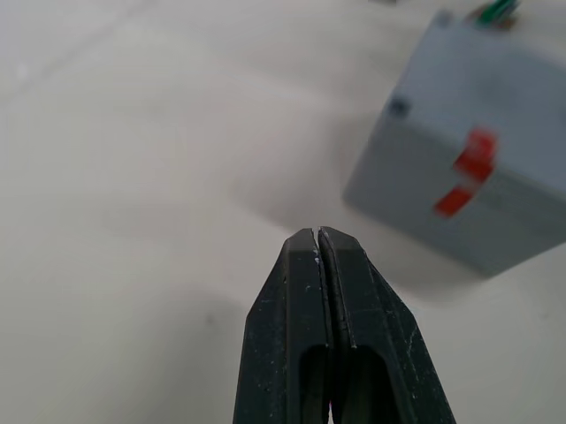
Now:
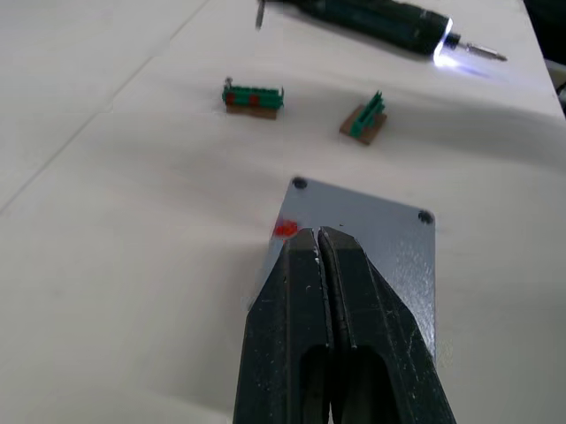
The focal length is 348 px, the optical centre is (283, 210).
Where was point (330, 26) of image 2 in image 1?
out of view
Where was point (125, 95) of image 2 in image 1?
out of view
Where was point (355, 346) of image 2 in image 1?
on the gripper
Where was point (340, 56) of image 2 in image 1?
out of view
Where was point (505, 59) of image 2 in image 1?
out of view
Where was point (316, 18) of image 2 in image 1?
out of view
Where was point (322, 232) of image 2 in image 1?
on the gripper
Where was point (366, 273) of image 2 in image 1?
on the gripper
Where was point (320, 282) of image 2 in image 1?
on the gripper
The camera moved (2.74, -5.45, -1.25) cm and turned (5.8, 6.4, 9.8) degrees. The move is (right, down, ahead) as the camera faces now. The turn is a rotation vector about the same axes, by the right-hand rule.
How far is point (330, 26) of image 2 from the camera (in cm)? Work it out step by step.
Same point in image 1: out of view, so can't triangulate
Depth by eye ≈ 35.8 cm
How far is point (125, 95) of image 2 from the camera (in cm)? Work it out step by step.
Same point in image 1: out of view, so can't triangulate
Depth by eye ≈ 26.4 cm
